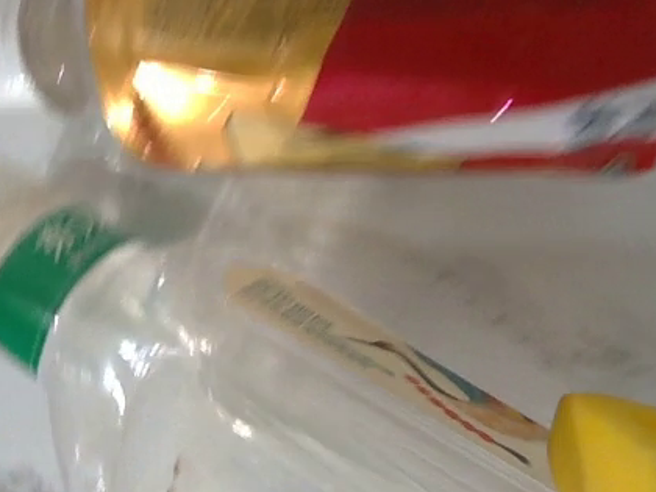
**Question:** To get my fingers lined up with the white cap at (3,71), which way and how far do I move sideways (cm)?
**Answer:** left by 4.9 cm

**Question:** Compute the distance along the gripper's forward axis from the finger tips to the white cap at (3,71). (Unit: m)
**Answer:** 0.050 m

